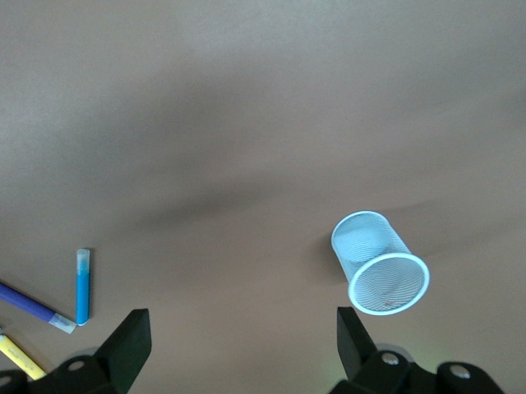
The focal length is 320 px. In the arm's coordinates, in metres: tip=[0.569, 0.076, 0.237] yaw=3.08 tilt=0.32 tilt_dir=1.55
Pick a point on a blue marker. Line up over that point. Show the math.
Blue marker: at (83, 254)
Where the gripper would land: (250, 162)
Error right in the picture ≈ -0.225 m
Error up in the picture ≈ -0.121 m
Picture right, in the arm's axes = (cos(yaw), sin(yaw)) = (cos(3.08), sin(3.08)) = (-0.998, 0.062)
Picture up, in the arm's axes = (-sin(yaw), cos(yaw)) = (-0.062, -0.998)
Move = error right * picture right + error up * picture up = -0.225 * (-0.998, 0.062) + (-0.121) * (-0.062, -0.998) = (0.232, 0.107) m
New position = tip + move = (0.569, 0.076) + (0.232, 0.107) = (0.801, 0.183) m
Distance to move = sqrt(0.232^2 + 0.107^2) = 0.255 m
Lined up already (within 0.02 m)? 0.255 >= 0.02, so no
